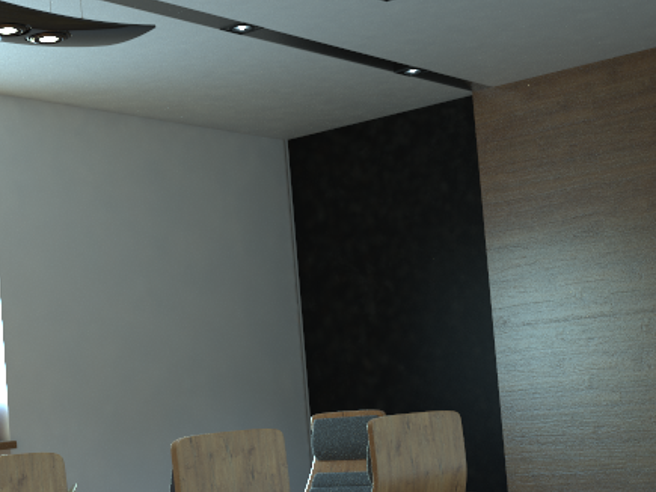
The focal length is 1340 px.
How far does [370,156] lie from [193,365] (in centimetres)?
259

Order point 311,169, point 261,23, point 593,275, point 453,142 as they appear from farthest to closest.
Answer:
point 311,169 → point 453,142 → point 593,275 → point 261,23

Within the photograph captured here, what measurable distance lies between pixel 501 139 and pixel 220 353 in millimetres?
3055

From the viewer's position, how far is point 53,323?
10.3 metres

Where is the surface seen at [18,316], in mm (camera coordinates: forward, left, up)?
(10040, 2361, -531)

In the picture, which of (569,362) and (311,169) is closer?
(569,362)

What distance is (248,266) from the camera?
1237 centimetres

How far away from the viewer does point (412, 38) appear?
32.3ft

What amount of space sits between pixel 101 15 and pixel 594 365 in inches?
197

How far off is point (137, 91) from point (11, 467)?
8285mm

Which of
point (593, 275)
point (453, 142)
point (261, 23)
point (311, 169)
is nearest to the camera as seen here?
point (261, 23)

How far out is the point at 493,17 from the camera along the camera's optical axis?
950cm

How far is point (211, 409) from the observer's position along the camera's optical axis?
11.7 metres

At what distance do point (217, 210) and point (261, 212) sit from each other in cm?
63

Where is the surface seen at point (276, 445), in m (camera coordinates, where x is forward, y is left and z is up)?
(3.30, 0.13, -0.50)

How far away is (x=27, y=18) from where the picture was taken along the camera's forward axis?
4.48m

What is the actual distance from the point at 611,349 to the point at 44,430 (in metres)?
4.55

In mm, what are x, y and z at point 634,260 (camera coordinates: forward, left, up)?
(10862, -2404, -124)

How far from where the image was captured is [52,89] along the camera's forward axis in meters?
10.2

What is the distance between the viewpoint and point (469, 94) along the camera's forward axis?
11.9 m

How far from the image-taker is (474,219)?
11.8 m

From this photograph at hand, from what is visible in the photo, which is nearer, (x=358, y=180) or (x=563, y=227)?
(x=563, y=227)

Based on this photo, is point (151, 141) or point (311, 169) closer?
point (151, 141)
